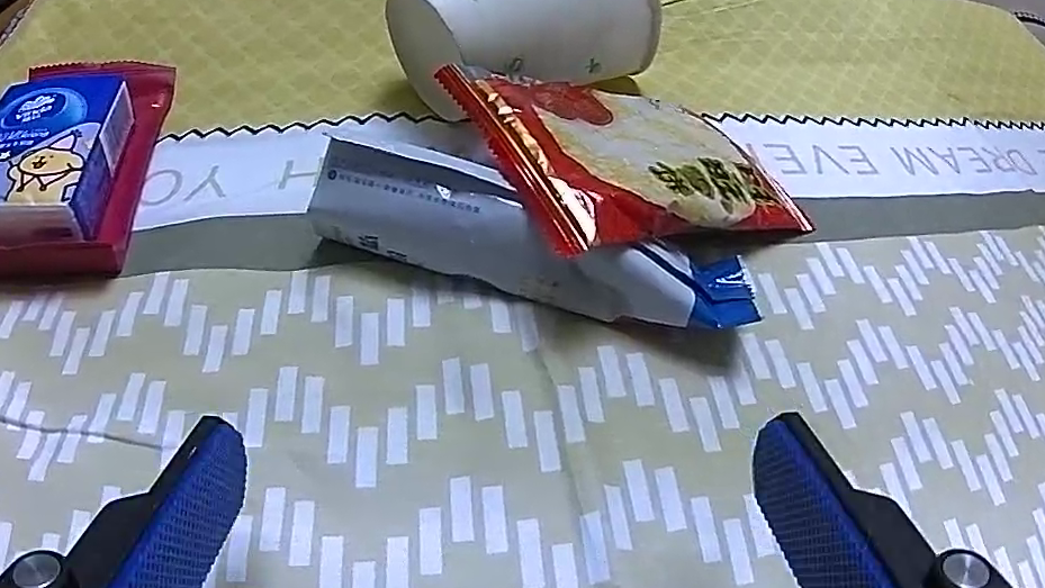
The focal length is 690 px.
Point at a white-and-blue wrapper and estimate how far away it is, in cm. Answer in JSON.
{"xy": [532, 259], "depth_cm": 17.9}
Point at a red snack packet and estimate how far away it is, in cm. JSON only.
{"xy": [633, 169], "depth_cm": 18.6}
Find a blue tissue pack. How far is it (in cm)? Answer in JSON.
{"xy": [54, 169], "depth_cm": 18.0}
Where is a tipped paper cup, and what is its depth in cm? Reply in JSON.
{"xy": [532, 0], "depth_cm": 22.2}
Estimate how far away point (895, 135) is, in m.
0.268
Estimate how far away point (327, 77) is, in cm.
26.4
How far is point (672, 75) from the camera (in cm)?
28.2
